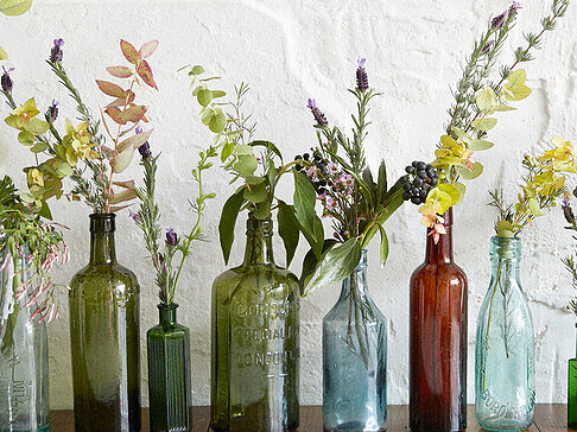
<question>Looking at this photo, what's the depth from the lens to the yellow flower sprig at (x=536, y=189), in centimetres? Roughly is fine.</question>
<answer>164 cm</answer>
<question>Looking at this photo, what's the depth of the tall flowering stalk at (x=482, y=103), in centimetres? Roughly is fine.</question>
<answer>163 cm</answer>
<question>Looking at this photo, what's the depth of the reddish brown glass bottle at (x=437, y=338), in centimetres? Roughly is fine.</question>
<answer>162 cm</answer>
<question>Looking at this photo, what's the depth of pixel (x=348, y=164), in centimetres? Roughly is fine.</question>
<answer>165 cm</answer>
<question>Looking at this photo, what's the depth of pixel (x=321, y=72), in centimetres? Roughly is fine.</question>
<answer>178 cm</answer>
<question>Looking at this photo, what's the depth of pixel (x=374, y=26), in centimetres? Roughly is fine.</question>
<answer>179 cm</answer>
